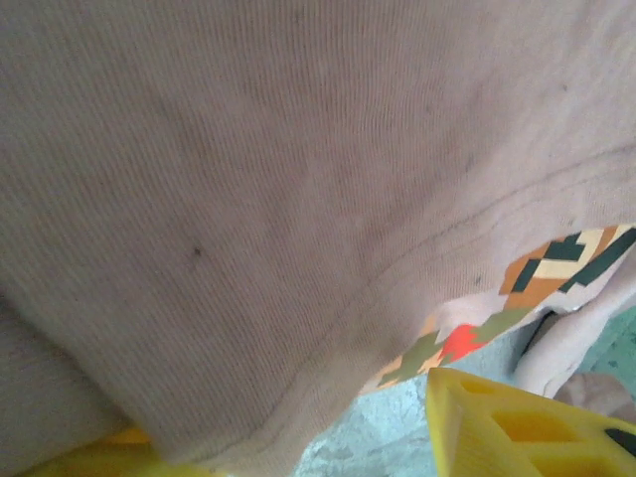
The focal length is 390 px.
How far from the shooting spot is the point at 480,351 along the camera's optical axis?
0.236m

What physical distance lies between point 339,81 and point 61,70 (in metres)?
0.040

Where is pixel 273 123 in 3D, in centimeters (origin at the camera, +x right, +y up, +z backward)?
(-0.8, 1.9, -6.4)

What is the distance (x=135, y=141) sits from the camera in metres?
0.055

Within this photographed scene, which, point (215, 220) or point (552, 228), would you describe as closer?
point (215, 220)

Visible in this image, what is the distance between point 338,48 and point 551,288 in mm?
131

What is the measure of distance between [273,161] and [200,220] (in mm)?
16

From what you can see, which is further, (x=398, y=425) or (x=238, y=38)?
(x=398, y=425)

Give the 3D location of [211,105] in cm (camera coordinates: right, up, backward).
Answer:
(-1.7, 2.0, -5.8)

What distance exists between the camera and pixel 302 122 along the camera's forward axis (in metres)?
0.067

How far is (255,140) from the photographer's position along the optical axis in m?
0.064

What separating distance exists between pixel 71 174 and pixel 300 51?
1.49 inches

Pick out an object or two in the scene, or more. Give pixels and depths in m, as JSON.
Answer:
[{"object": "t-shirt", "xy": [248, 199], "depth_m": 0.066}]

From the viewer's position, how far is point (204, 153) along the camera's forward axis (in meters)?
0.060

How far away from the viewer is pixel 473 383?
80 millimetres

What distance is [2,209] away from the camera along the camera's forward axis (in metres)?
0.049

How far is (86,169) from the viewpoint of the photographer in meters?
0.053
